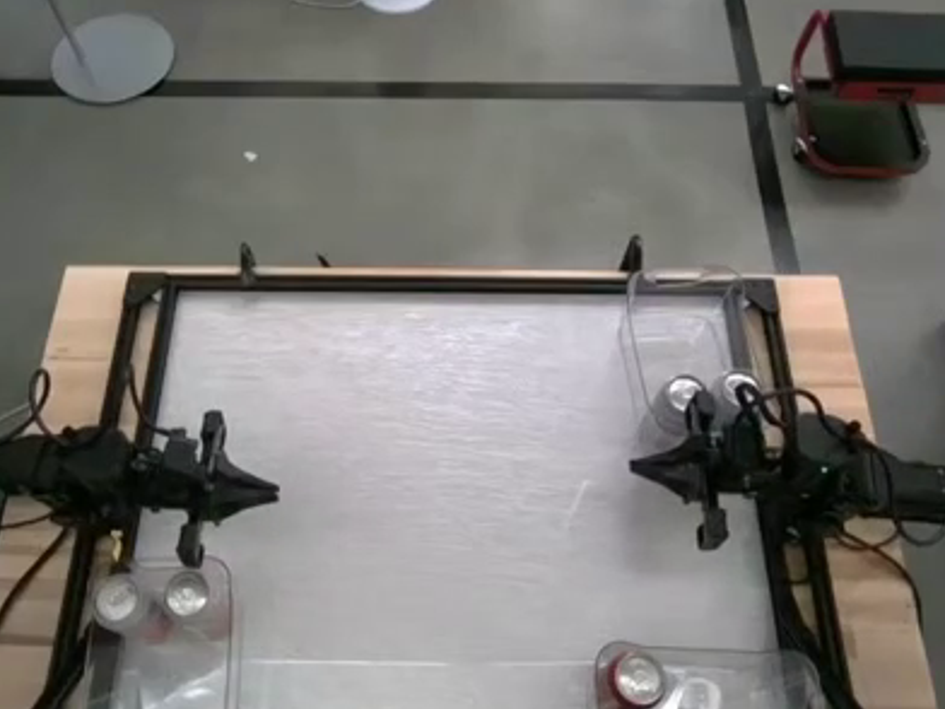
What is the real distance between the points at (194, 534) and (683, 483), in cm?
55.3
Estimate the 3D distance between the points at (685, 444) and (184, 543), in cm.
56.7
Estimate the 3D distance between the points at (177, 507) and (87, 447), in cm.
12.6
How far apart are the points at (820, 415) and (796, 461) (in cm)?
5.4
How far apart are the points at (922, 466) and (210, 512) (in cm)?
80.0
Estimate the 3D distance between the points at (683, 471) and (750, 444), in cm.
8.6
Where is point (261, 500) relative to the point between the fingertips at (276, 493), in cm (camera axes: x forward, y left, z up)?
-0.9, 1.5, -0.7
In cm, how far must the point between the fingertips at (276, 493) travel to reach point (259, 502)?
2.2
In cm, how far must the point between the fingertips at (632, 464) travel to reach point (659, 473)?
3.1
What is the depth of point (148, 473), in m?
0.862
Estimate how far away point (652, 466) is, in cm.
87.8
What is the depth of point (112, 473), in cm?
79.9
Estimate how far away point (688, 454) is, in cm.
87.3
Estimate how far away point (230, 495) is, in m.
0.876
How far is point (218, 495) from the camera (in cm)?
86.4
